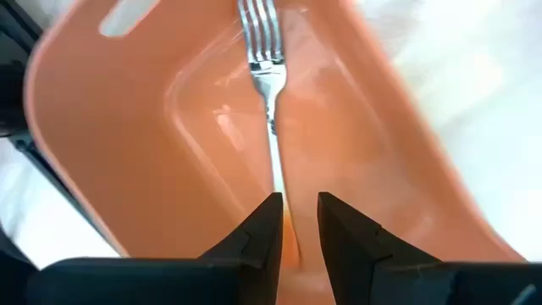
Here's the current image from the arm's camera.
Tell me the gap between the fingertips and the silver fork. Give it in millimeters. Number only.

107

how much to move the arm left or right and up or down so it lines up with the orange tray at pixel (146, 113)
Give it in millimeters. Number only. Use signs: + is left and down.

[91, -21]

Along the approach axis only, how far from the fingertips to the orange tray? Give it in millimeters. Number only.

76

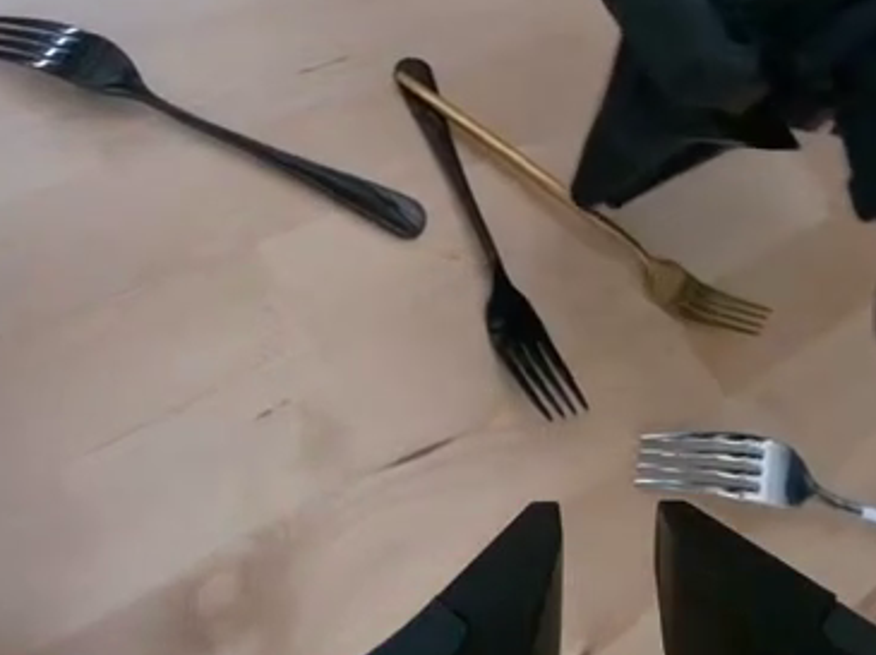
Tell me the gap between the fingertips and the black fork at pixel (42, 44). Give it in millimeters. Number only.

290

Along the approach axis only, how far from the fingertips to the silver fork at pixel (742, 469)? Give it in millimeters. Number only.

163

